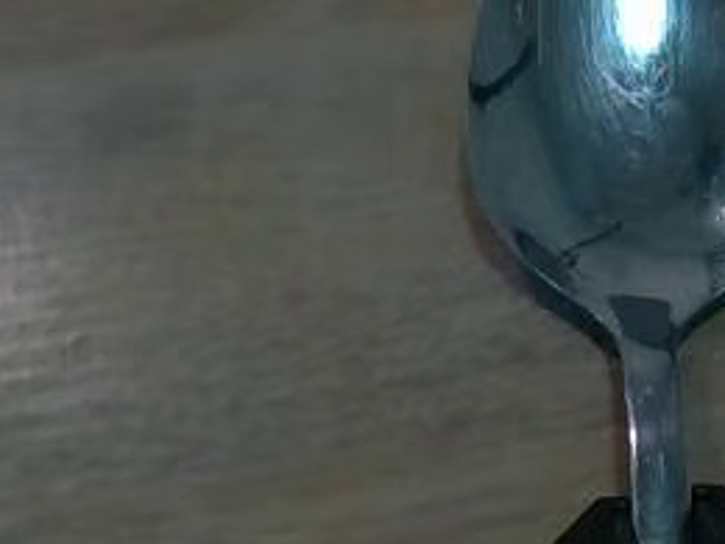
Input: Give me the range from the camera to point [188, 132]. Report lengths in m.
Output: 0.140 m
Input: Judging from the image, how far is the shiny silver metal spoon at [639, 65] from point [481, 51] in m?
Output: 0.021 m
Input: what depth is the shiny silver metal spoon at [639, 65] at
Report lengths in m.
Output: 0.121 m
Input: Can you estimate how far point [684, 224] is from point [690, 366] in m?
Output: 0.015 m
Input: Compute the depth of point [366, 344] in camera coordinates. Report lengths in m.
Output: 0.120 m
